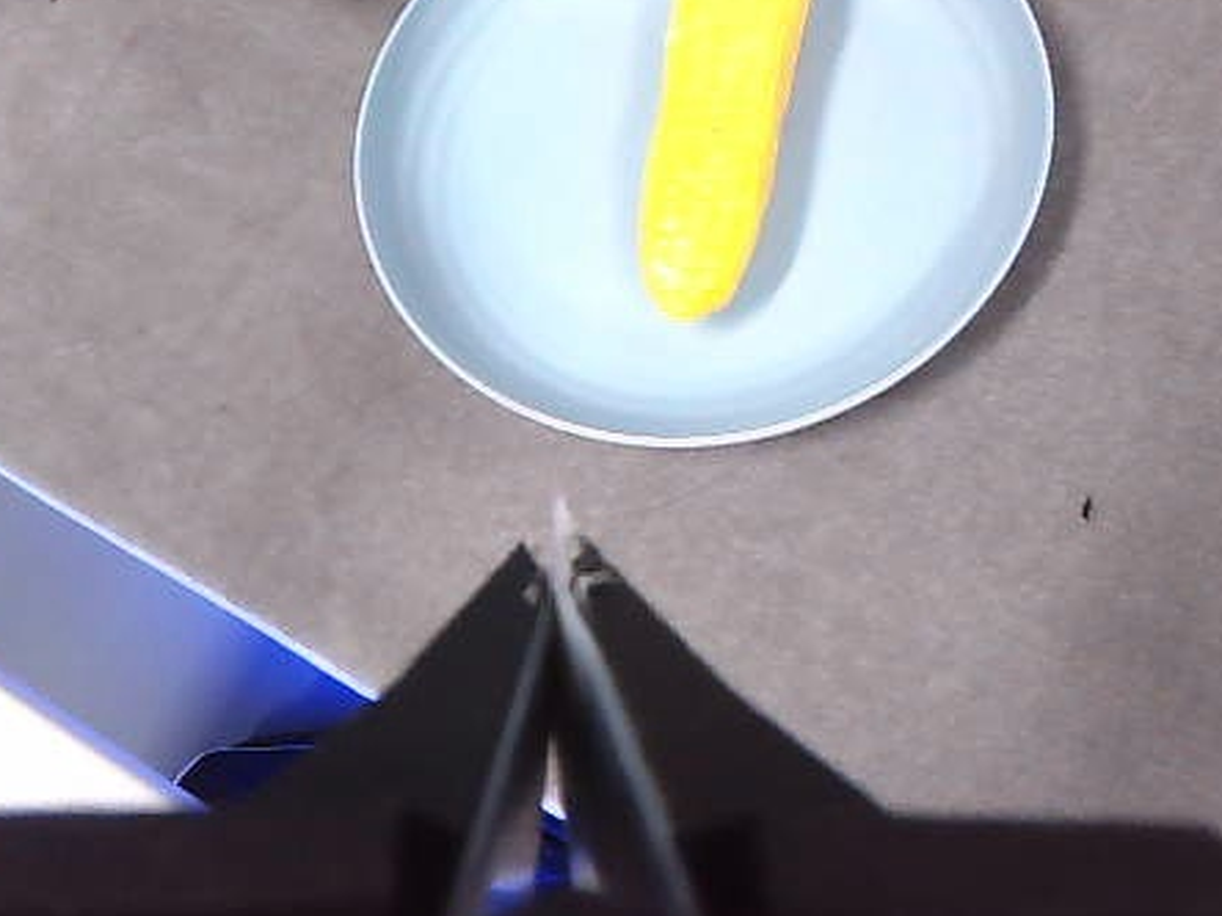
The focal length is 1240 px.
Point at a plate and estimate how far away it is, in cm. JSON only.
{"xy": [478, 142], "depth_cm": 39.3}
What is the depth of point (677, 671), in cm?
9.9
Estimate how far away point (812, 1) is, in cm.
38.8
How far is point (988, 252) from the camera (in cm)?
33.3
